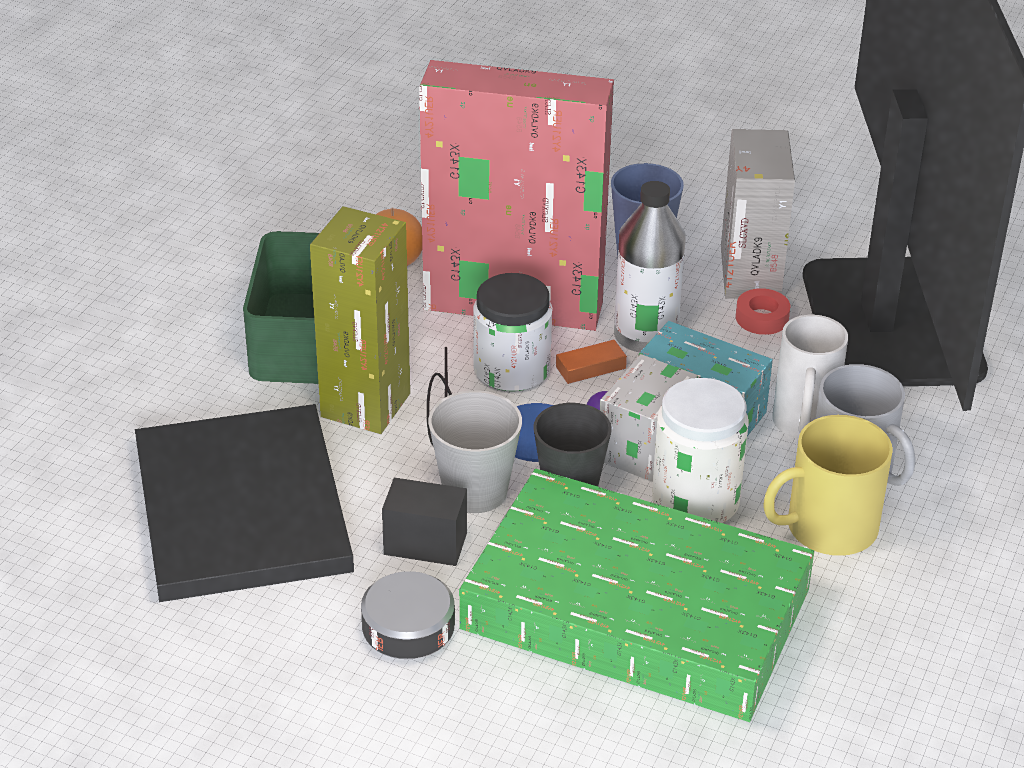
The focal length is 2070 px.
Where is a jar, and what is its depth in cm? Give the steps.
Location: (512, 332)
Edge pixels: (512, 273), (512, 390)
Span in the image = 390 - 273 = 117 px
Physical span ≈ 12.1 cm
Distance from the camera = focal length × physical span / span in the image = 2070 × 12.1 / 117 = 214.1 cm
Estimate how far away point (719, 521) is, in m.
1.997
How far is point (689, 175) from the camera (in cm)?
247.4
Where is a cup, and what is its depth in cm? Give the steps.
Location: (476, 431)
Edge pixels: (475, 390), (475, 512)
Span in the image = 512 - 390 = 122 px
Physical span ≈ 11.9 cm
Distance from the camera = focal length × physical span / span in the image = 2070 × 11.9 / 122 = 201.9 cm
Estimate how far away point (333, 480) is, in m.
2.017
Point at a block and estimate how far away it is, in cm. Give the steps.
Location: (424, 521)
Edge pixels: (382, 515), (466, 527)
Span in the image = √((466 - 382)² + (527 - 515)²) = 85 px
Physical span ≈ 8.1 cm
Distance from the camera = focal length × physical span / span in the image = 2070 × 8.1 / 85 = 197.3 cm
